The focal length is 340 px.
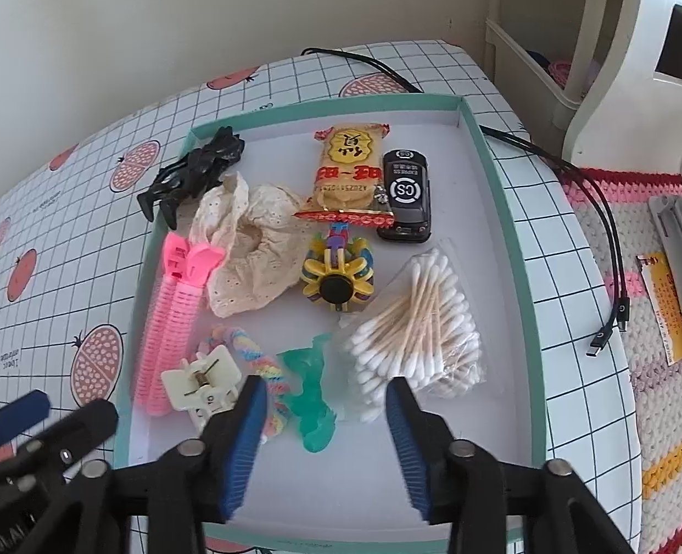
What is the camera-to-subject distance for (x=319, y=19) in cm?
35.6

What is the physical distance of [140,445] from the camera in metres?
0.165

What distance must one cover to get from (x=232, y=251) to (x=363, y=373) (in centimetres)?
10.8

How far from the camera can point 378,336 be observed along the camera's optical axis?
15.9 cm

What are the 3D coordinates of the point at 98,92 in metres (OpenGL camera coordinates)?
(-0.343, 0.275, -0.339)

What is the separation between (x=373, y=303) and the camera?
17.1 cm

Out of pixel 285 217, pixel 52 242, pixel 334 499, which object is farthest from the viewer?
pixel 52 242

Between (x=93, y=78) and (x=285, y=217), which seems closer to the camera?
(x=285, y=217)

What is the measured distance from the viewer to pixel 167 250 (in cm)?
17.1

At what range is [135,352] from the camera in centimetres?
18.0

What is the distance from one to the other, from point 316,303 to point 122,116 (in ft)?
1.474

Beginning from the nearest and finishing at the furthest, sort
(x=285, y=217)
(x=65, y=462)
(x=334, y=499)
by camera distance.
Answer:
(x=65, y=462) → (x=334, y=499) → (x=285, y=217)

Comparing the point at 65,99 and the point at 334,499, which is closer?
the point at 334,499

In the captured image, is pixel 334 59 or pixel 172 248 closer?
pixel 172 248

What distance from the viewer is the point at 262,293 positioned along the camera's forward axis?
19.3 cm

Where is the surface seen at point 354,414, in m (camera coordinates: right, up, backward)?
(0.007, -0.068, -0.158)

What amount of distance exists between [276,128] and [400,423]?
0.247 m

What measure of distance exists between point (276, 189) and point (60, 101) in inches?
17.00

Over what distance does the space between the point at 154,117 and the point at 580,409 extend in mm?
479

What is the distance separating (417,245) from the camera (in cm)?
20.3

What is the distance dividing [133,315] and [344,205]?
0.149m

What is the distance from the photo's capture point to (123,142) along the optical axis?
1.023 feet

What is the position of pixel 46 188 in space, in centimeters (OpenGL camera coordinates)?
(-39.6, 12.8, -31.5)
